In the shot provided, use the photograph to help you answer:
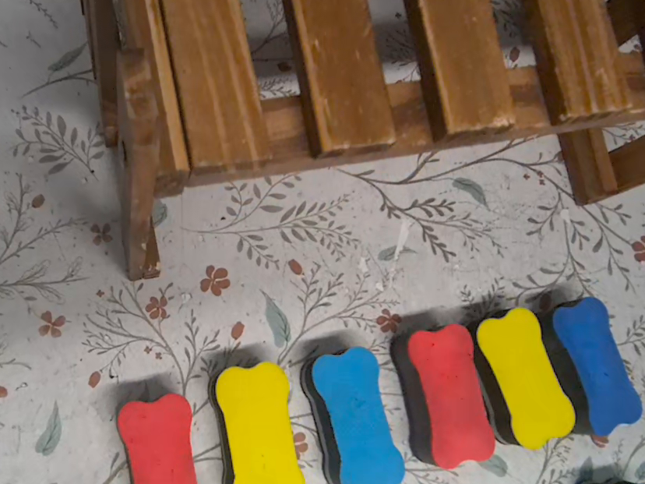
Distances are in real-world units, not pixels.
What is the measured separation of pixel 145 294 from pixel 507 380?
20.2 centimetres

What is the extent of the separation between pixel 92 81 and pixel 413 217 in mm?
202

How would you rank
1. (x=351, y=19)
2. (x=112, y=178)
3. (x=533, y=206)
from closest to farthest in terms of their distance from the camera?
(x=351, y=19) < (x=112, y=178) < (x=533, y=206)

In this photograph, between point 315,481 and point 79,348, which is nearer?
point 79,348

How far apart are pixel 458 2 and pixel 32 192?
212 mm

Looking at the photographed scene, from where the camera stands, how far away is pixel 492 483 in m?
0.32

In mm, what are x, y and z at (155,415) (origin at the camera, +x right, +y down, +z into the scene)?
(-82, 80, 241)

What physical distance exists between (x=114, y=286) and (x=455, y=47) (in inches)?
7.30

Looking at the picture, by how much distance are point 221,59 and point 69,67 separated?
0.18 meters

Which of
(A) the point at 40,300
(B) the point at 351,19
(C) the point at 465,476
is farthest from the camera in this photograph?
(C) the point at 465,476

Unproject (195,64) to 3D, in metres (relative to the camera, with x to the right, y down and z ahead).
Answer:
(-0.036, -0.046, 0.148)

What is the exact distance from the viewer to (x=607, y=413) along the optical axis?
0.34 m

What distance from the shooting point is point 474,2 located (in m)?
0.19

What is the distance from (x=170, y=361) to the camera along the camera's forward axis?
0.27m

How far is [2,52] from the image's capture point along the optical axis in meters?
0.27

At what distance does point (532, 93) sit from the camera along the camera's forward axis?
0.20 m

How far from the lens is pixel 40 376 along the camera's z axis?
9.44 inches

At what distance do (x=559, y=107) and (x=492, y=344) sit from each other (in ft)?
0.51

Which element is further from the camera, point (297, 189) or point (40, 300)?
point (297, 189)

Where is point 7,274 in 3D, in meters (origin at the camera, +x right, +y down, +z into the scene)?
(-0.165, 0.014, 0.245)

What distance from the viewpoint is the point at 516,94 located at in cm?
19.7

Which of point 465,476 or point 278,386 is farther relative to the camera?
point 465,476

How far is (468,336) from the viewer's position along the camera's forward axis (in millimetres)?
316
